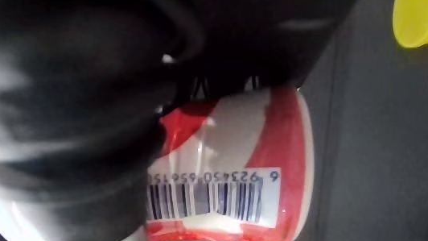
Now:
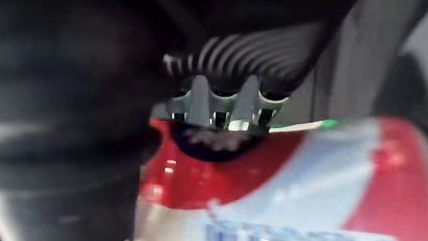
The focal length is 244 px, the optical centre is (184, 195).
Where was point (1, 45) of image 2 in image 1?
on the gripper
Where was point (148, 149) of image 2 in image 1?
on the gripper
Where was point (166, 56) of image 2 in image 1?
on the gripper
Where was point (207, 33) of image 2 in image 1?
on the gripper
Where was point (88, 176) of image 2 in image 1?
on the gripper
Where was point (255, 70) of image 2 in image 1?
on the gripper
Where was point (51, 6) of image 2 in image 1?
on the gripper
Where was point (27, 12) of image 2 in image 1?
on the gripper
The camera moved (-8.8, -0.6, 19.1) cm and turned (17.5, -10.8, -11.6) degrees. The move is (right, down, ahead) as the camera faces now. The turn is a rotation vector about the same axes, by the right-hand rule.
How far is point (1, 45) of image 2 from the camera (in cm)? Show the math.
Match in image 1: it moves with the camera, so can't triangulate
Depth ~ 3.9 cm
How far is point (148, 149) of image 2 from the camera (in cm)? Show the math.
Match in image 1: it moves with the camera, so can't triangulate
Depth ~ 6.5 cm
